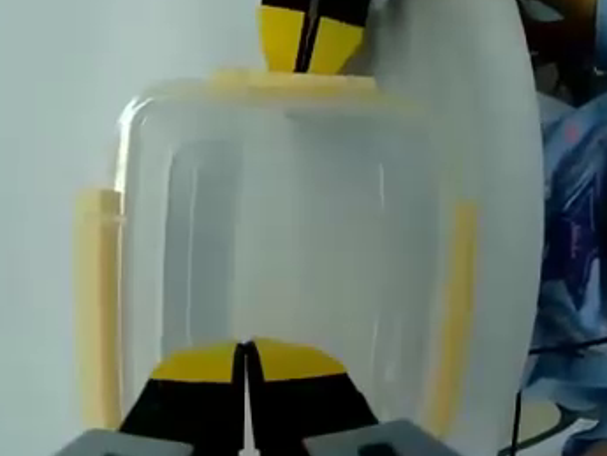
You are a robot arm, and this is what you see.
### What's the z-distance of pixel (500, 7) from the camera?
230 millimetres

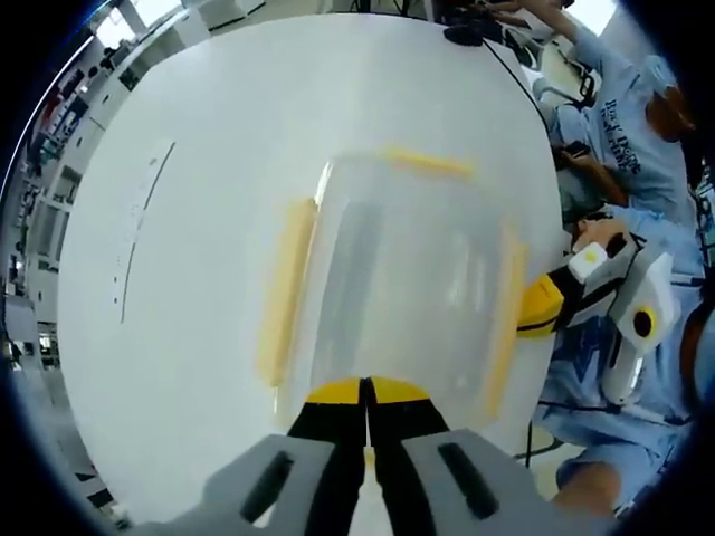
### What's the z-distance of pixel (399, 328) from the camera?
199 millimetres

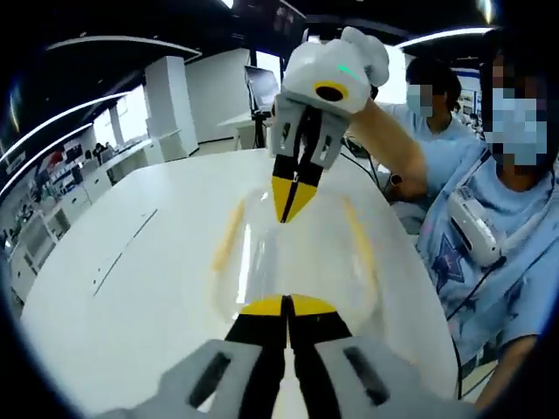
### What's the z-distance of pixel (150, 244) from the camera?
299 millimetres

